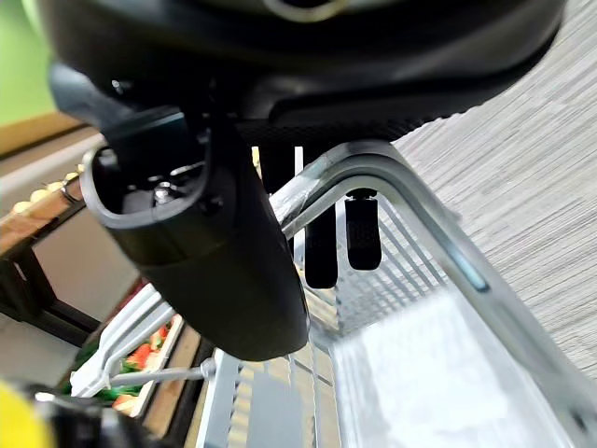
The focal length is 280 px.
Point (394, 197) or point (358, 291): which one is nearer the camera?

Pretty sure it's point (394, 197).

Does the gap between the lens and point (288, 265) exceed 0.026 m? Reply YES or NO.

YES

ok so point (379, 133) and point (290, 76), which one is further away from the camera in this shot

It would be point (379, 133).

What distance separates point (433, 225) from the camera?

The camera is 0.088 m from point (433, 225).

please estimate depth for point (298, 334)

0.076 m from the camera.

